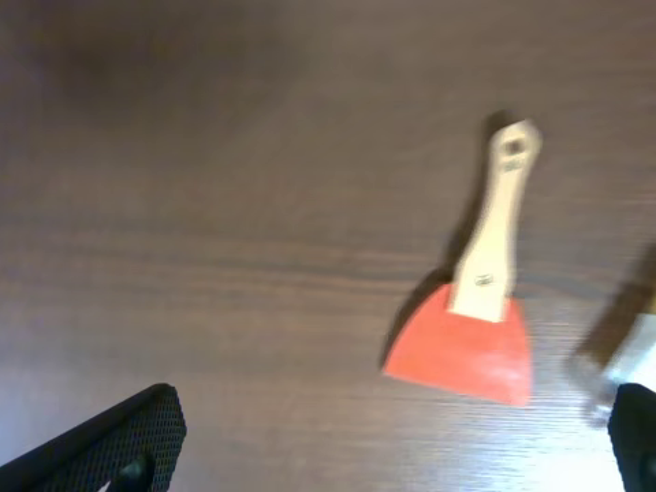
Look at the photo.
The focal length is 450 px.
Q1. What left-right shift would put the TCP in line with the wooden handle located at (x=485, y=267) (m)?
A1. 0.061 m to the right

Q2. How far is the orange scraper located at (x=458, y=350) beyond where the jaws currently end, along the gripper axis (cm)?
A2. 16.7 cm

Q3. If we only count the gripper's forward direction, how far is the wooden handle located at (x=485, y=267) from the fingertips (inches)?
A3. 7.2 in

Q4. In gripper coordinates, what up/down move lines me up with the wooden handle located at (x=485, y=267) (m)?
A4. 0.061 m down

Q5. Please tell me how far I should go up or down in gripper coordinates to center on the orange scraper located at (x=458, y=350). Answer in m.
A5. 0.114 m down

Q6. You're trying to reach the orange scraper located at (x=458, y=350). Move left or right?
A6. right

